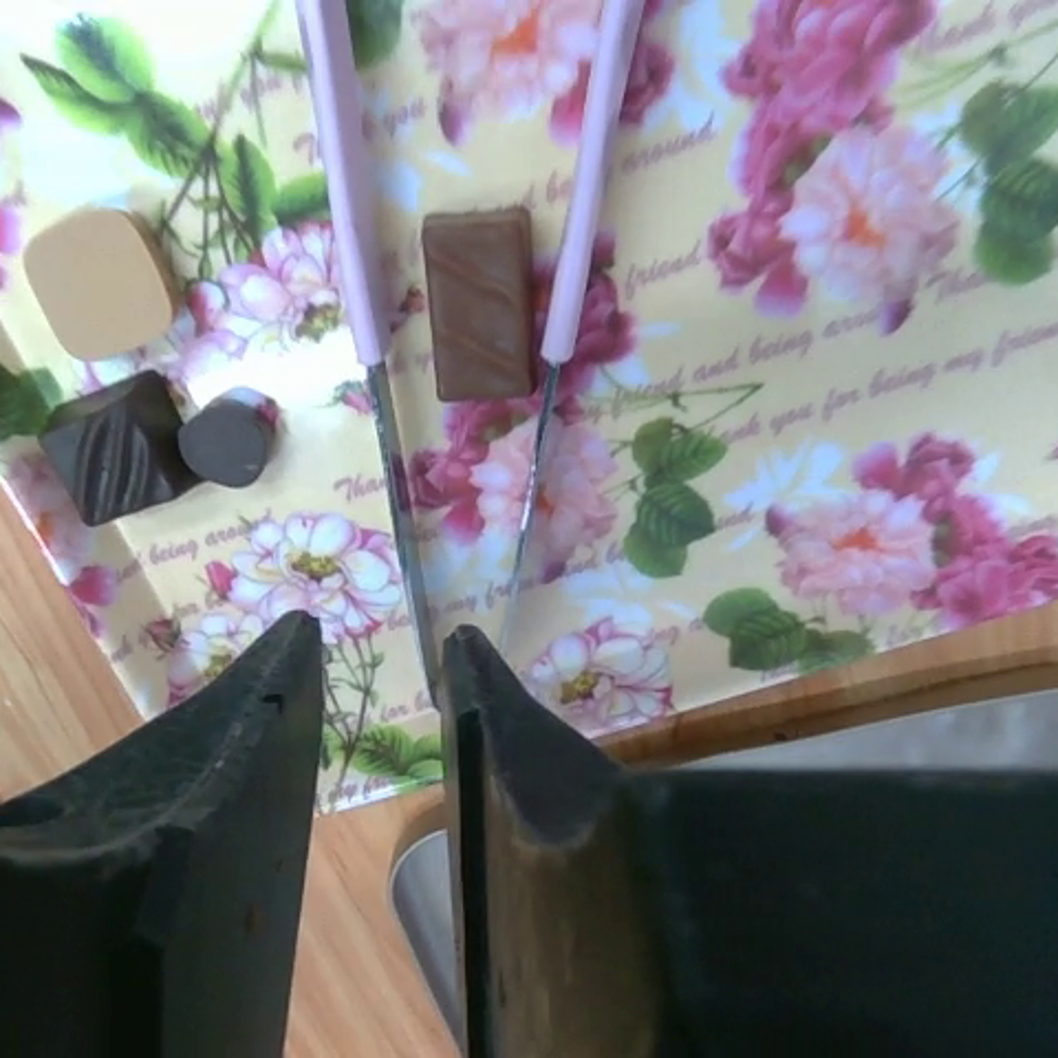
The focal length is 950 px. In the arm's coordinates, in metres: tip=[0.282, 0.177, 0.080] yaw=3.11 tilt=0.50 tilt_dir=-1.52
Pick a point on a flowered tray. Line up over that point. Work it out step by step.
Flowered tray: pixel (959, 380)
Where the gripper would land: (403, 507)
Error right in the image: about 0.112 m
Error up in the image: about 0.029 m
Image right, in the arm's axes = (cos(yaw), sin(yaw)) = (cos(3.11), sin(3.11)) = (-1.000, 0.032)
Image up, in the arm's axes = (-sin(yaw), cos(yaw)) = (-0.032, -1.000)
Move = error right * image right + error up * image up = 0.112 * (-1.000, 0.032) + 0.029 * (-0.032, -1.000) = (-0.113, -0.025) m
Goal = tip + move = (0.282, 0.177) + (-0.113, -0.025) = (0.169, 0.152) m
Length of the move = sqrt((-0.113)^2 + (-0.025)^2) = 0.116 m
Already lined up (within 0.02 m)? 0.116 >= 0.02, so no
